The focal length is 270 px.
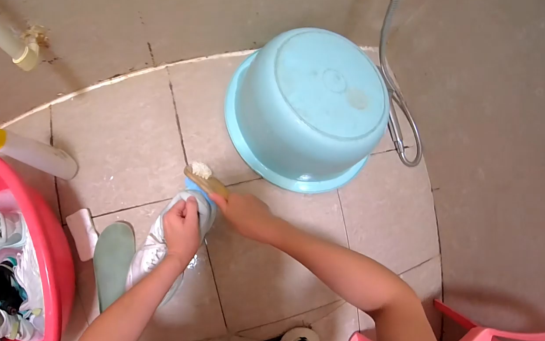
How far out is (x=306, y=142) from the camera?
0.473 metres

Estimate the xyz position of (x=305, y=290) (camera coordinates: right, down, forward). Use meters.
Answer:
(0.082, 0.265, 0.567)

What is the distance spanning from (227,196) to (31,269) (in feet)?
1.379

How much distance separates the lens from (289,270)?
57.2 centimetres

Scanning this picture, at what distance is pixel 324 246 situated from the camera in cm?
34.4

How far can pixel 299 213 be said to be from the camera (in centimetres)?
60.0

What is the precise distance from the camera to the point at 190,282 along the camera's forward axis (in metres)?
0.509

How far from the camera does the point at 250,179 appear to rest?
0.572 meters

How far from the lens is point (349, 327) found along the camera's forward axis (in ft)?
1.899

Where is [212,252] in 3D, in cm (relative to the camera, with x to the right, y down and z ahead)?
(-12.3, 17.0, 53.5)

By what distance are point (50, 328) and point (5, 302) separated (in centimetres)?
19.1

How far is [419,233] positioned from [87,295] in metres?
0.858

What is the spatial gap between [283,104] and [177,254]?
303mm

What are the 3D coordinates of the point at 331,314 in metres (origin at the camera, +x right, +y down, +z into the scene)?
(0.154, 0.333, 0.572)

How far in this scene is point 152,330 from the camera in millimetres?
469

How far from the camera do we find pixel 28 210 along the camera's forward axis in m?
0.284

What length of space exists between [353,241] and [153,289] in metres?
0.464
